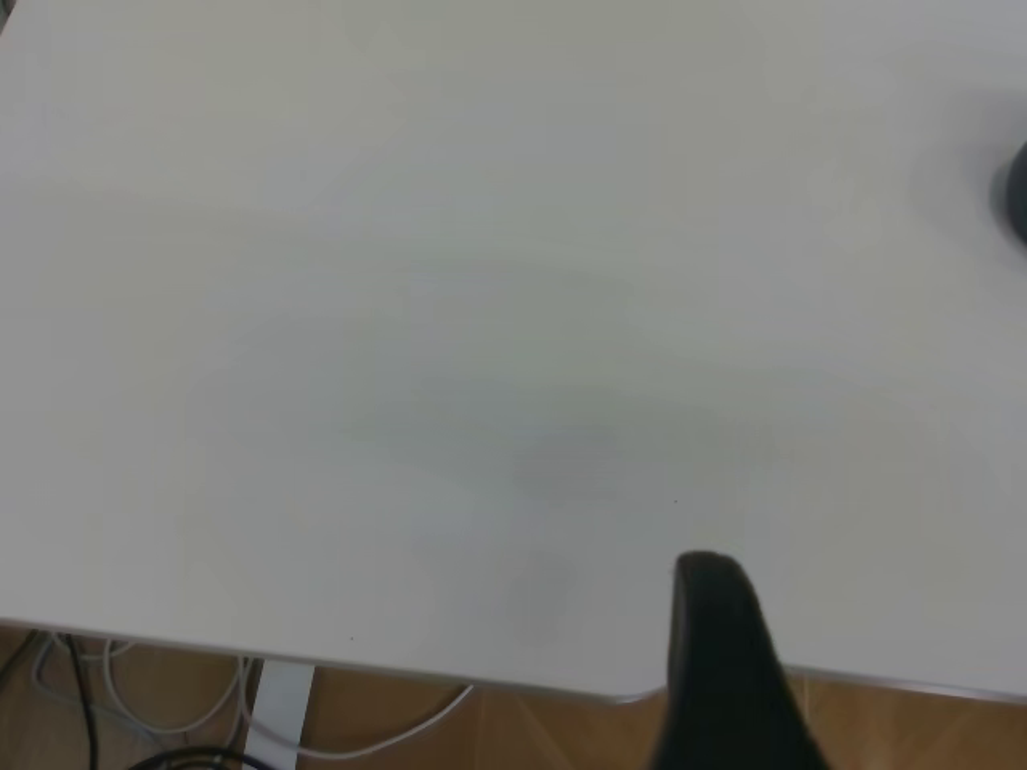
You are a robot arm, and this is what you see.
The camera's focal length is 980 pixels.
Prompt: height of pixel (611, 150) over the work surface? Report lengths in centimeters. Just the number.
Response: 0.0

